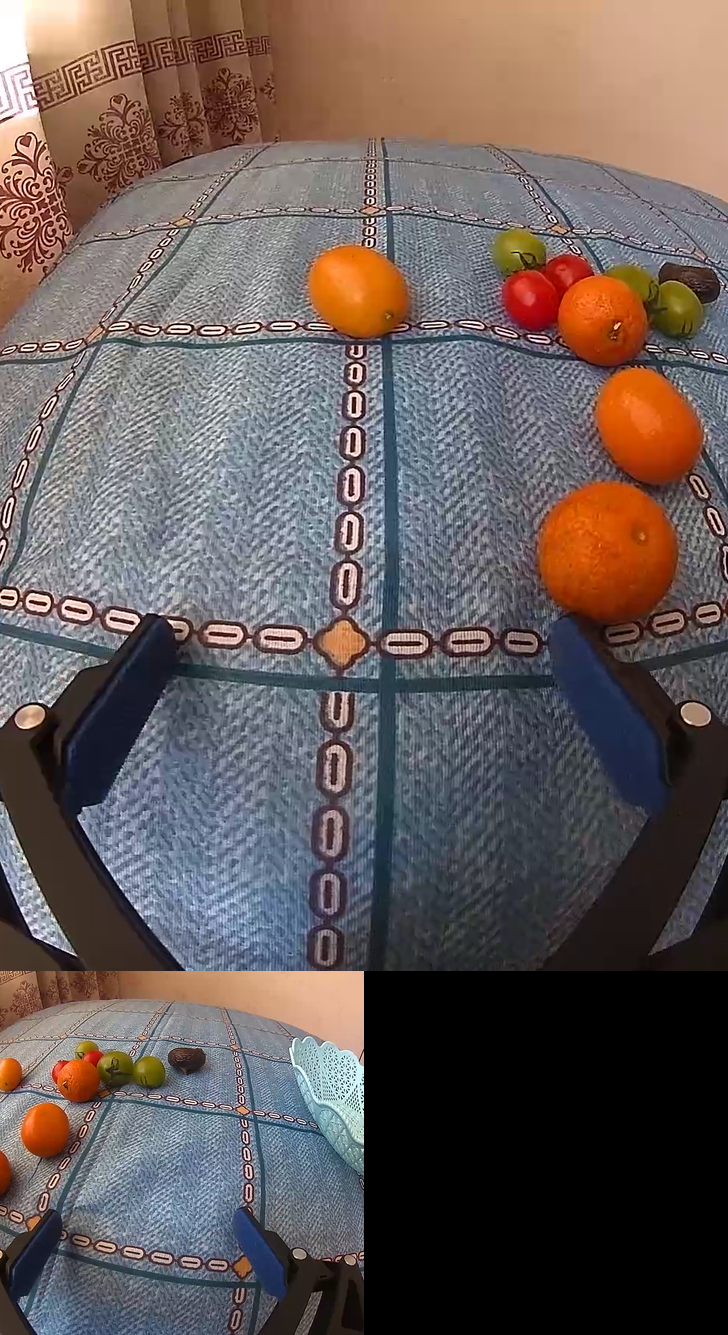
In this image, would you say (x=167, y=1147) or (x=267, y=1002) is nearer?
(x=167, y=1147)

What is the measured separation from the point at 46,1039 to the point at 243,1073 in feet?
0.968

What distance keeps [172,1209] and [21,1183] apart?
4.22 inches

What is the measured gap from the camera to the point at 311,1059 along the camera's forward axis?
0.203 meters

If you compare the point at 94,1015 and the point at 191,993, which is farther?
the point at 191,993

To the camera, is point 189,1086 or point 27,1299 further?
point 189,1086

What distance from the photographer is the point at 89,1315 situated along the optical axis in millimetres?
76

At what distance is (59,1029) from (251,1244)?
0.388m

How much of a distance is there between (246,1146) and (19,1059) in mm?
302

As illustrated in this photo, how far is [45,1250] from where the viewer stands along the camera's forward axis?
75 mm

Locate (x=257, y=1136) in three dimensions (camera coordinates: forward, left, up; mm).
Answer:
(166, -63, 13)

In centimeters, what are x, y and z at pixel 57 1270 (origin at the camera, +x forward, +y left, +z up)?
(8.8, 6.6, -6.7)

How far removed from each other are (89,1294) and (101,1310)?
0.035ft

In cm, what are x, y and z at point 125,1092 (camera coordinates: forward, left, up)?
(18.3, 5.1, 5.6)

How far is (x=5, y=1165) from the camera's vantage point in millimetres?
105

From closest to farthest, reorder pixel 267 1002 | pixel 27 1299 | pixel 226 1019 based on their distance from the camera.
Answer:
pixel 27 1299, pixel 226 1019, pixel 267 1002

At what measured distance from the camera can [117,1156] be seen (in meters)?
0.139

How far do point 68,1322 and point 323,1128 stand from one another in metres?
0.214

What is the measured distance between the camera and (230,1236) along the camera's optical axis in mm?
118

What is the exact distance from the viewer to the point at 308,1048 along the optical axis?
196 mm

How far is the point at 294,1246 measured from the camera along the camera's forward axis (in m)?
0.114

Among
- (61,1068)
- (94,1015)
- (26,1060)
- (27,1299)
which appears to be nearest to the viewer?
(27,1299)

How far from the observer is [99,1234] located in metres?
0.108
